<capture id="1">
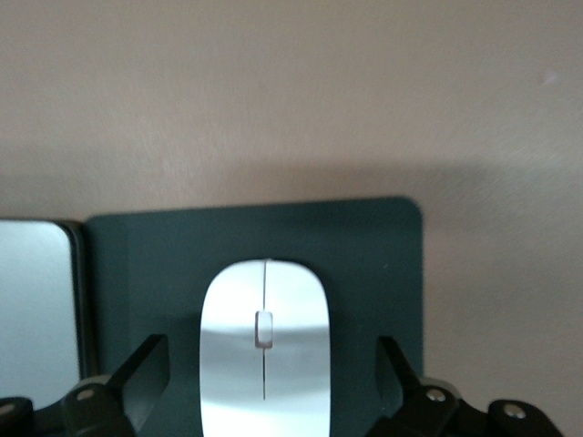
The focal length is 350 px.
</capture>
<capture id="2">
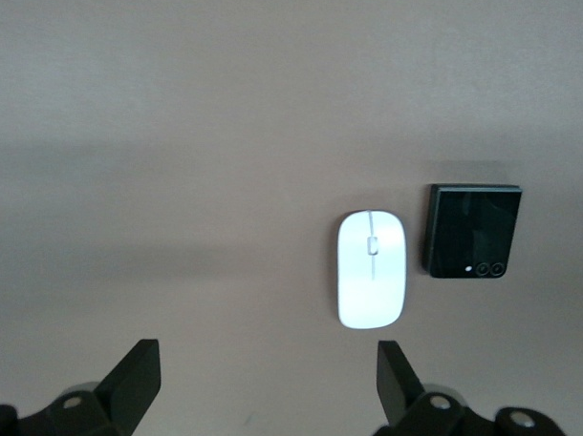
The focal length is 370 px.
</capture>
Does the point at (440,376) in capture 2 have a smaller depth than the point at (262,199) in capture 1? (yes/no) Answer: no
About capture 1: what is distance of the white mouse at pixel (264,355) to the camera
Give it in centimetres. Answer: 15.4
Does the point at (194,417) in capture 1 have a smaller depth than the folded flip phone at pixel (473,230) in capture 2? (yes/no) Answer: yes
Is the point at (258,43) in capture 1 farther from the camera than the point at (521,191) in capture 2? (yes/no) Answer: no
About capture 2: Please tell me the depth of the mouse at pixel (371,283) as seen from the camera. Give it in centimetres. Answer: 31.5
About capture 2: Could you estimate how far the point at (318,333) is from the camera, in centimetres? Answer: 35.3
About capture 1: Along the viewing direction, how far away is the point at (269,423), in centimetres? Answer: 15.6
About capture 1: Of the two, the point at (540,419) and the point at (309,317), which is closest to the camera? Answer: point at (540,419)
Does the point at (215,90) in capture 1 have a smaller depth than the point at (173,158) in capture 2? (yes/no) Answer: yes
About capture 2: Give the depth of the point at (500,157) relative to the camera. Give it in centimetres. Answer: 31.4
